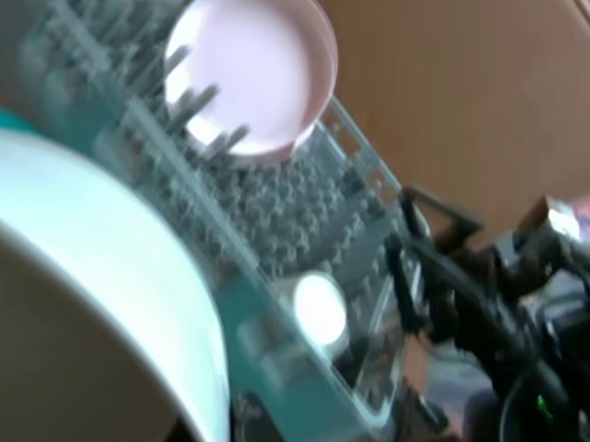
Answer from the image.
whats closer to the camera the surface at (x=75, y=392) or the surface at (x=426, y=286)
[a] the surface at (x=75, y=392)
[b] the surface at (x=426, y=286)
[a]
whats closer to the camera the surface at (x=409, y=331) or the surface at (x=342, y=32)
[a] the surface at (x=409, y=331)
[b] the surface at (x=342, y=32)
[a]
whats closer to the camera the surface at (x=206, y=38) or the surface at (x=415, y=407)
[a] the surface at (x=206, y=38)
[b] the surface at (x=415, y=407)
[a]
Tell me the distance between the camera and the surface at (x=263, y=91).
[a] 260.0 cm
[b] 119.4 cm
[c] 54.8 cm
[c]
